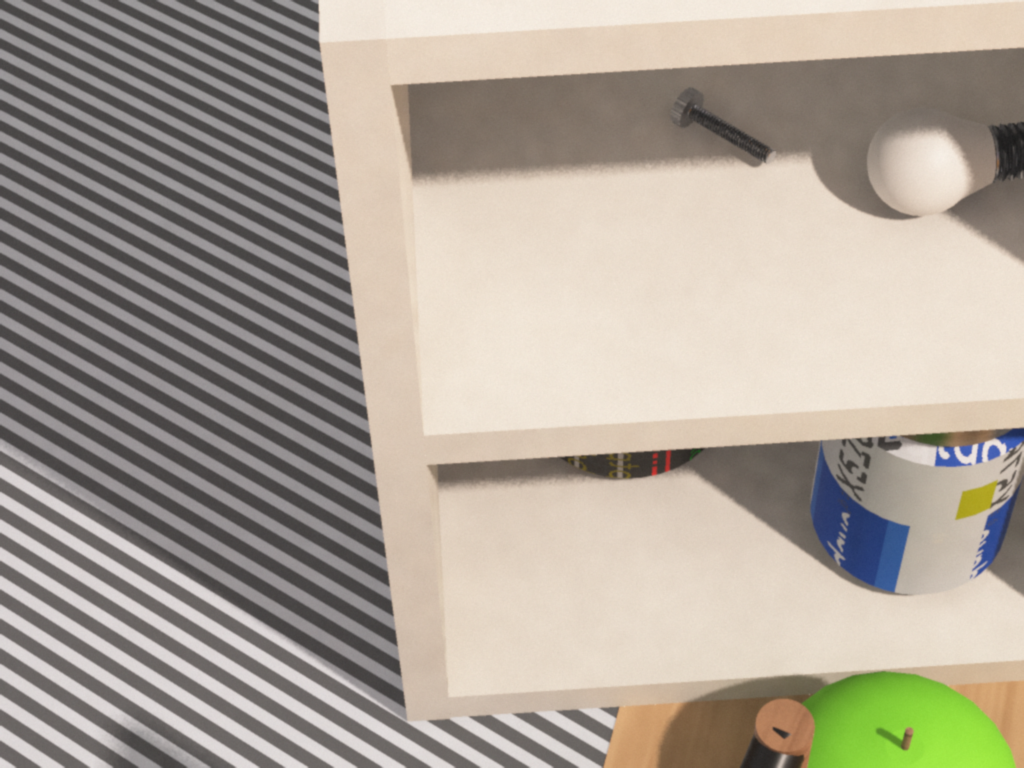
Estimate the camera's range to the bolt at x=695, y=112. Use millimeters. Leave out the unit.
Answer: 657
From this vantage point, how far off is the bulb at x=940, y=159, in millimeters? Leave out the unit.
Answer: 618
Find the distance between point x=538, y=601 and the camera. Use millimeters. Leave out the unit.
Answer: 743
